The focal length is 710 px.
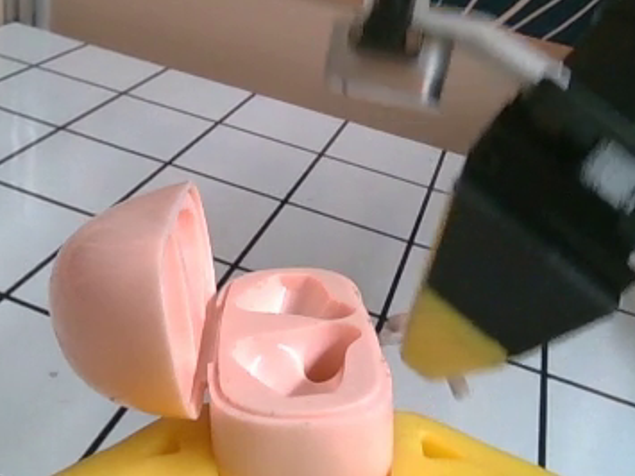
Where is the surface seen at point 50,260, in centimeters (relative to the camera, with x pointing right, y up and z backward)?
(-16.3, -1.4, -42.6)

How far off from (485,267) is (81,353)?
16.3 centimetres

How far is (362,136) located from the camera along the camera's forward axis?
0.68 meters

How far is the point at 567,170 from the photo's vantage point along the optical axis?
0.21m

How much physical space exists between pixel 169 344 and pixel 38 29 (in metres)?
0.79

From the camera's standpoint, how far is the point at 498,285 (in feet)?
0.72

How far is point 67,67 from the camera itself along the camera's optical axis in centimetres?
68.4

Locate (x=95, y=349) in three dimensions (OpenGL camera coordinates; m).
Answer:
(-0.023, -0.012, -0.073)

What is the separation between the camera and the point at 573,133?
7.82 inches

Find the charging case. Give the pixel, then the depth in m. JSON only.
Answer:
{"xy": [290, 373], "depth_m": 0.081}

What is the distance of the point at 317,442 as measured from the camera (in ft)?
0.23

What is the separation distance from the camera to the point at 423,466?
77mm

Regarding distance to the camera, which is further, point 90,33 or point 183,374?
point 90,33

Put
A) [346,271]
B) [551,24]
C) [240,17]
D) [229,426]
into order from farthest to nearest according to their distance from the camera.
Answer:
[240,17]
[551,24]
[346,271]
[229,426]

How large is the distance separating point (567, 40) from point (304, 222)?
13.55 inches

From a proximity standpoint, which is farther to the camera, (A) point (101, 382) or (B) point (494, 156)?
(B) point (494, 156)

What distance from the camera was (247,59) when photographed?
0.78 meters
